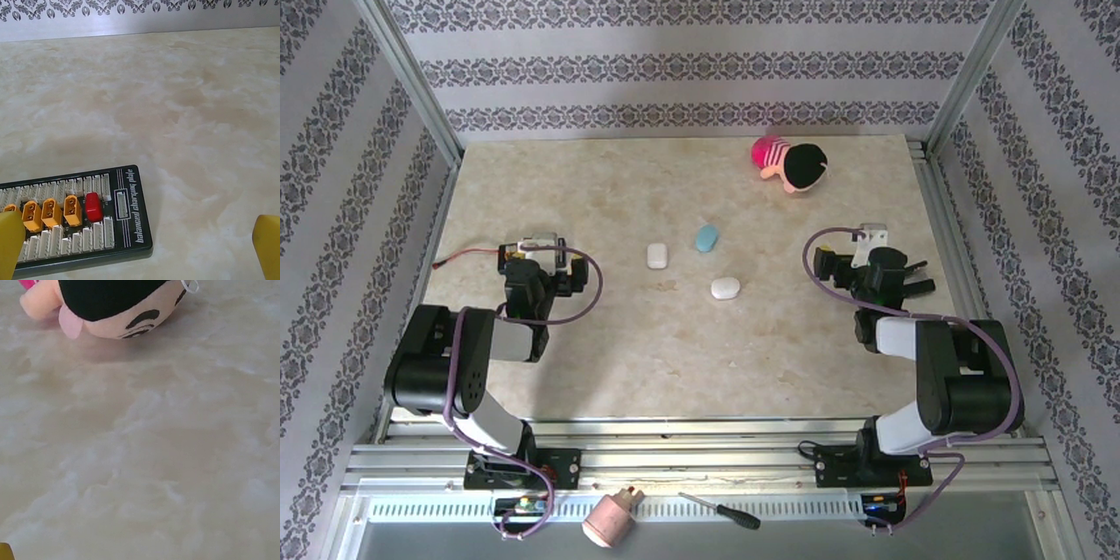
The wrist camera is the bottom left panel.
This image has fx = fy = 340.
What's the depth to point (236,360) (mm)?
about 271 millimeters
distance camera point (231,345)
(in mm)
about 285 millimeters
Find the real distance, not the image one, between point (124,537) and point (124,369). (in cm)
about 14.3 centimeters
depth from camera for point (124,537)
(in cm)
about 18.5 centimeters
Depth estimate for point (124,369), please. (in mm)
about 282 millimeters
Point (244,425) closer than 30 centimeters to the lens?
yes
